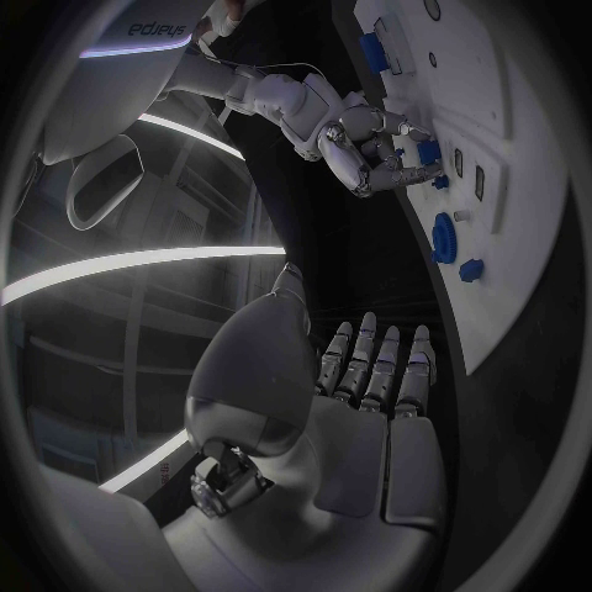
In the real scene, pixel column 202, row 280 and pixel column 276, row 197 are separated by 1.3 m, point to point.
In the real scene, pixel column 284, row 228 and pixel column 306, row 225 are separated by 0.3 m, point to point.
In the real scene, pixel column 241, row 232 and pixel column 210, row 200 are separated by 0.7 m, point to point.
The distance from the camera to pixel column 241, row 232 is 2.8 m.
